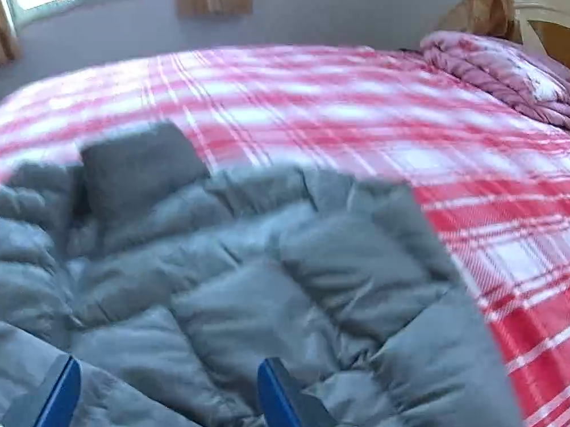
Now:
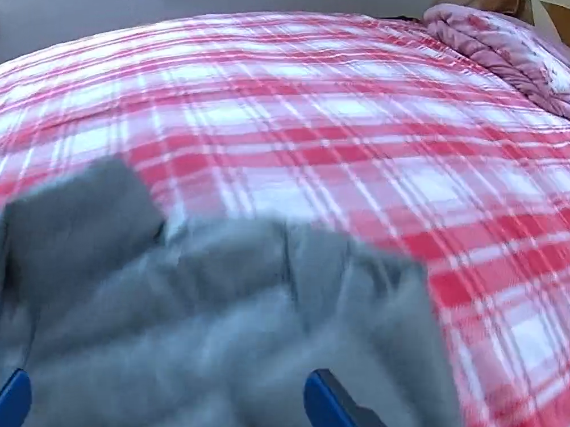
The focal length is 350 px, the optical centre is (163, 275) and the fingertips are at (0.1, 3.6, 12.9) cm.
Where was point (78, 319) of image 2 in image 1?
[142, 227]
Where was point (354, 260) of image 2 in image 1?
[356, 186]
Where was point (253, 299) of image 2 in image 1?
[283, 209]
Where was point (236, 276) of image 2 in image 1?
[269, 195]
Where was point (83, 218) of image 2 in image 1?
[145, 160]
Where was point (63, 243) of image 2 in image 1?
[129, 175]
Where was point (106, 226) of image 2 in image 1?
[163, 167]
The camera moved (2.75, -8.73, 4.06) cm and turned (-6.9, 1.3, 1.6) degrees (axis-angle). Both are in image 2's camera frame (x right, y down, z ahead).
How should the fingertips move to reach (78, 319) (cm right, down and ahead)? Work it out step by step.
Match in image 1: (142, 227)
Lens distortion: small
Corrected for the turn = (142, 227) rotated by (6.9, -1.3, -1.6) degrees = (131, 184)
Parallax in y = 184 − 319 = -135 px
Pixels from centre = 184 − 275 = -91 px
Depth = (focal length × move down − pixels from centre × move ahead) / parallax = (350 × (-8.73) − (-91) × 4.06) / (-135) = (-3055.5 − (-369.46)) / (-135) = -2686.04 / (-135) = 19.9 cm
Right of the camera = (x − centre x) × depth / focal length = (78 − 163) × 19.9 / 350 = -4.8 cm
Down from the camera = (y − centre y) × depth / focal length = (319 − 275) × 19.9 / 350 = 2.5 cm
From the fingertips = (right, down, depth) − fingertips = (-4.8, 2.5, 19.9) − (0.1, 3.6, 12.9) = (-4.9, -1.1, 7.0) cm
Between the fingers? no
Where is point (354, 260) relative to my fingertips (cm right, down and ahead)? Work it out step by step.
Match in image 1: (356, 186)
Lens distortion: too large to triangulate
Depth by eye ≈ 17.3 cm
Right of the camera ≈ 10.6 cm
Down from the camera ≈ -0.8 cm
From the fingertips = (right, down, depth) − fingertips = (10.6, -0.8, 17.3) − (0.1, 3.6, 12.9) = (10.5, -4.4, 4.4) cm
Between the fingers? no
